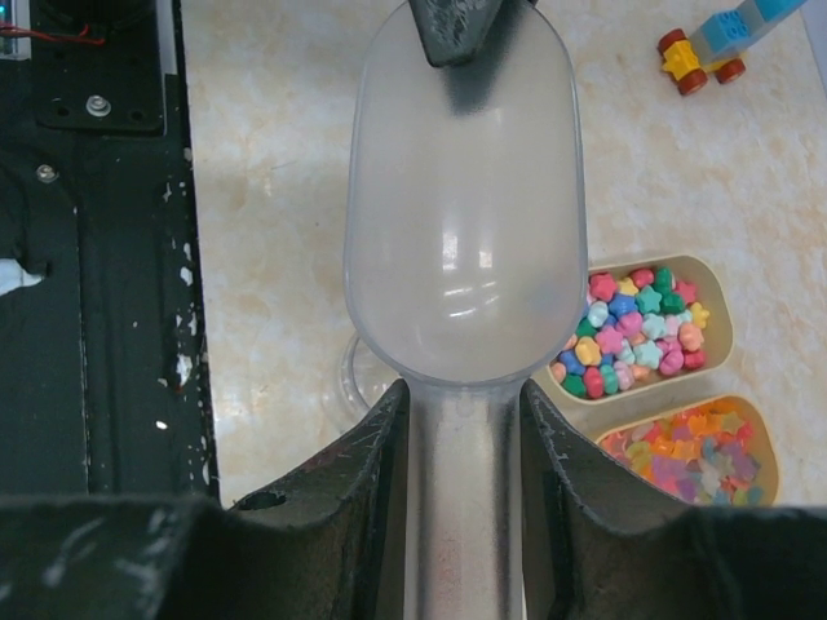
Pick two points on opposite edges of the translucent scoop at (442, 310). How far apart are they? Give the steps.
Actual span ≈ 5.5 cm
Endpoints: (349, 310), (580, 310)
Apparent span = 580 − 349 = 231 px
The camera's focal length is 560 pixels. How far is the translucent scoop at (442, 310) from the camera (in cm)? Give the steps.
Depth = focal length × actual span / apparent span = 560 × 5.5 / 231 = 13.3 cm
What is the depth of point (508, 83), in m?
0.144
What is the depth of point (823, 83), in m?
0.689
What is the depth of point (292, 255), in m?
0.392
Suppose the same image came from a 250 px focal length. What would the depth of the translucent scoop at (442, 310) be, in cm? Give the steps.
Depth = focal length × actual span / apparent span = 250 × 5.5 / 231 = 6.0 cm
